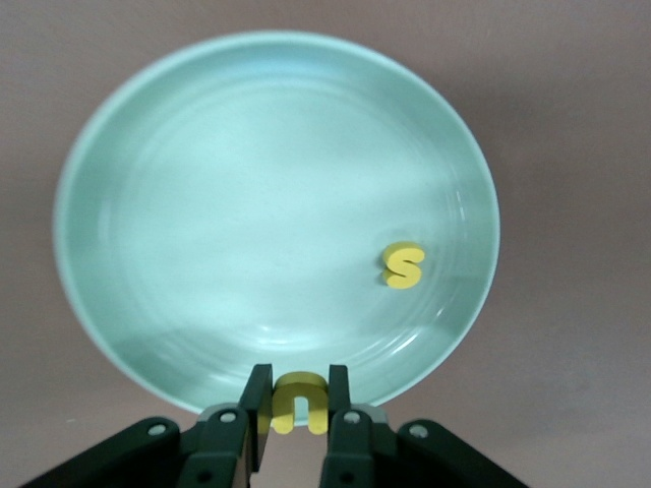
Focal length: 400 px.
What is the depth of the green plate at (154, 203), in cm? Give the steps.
True size: about 19.1 cm
Edge pixels: (54, 229), (499, 211)
Size in pixels = sqrt((499 - 54)^2 + (229 - 211)^2) = 445 px
Depth = focal length * true size / size in pixels = 400 * 19.1 / 445 = 17.2 cm
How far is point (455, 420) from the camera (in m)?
0.275
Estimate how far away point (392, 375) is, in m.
0.225
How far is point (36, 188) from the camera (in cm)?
18.0
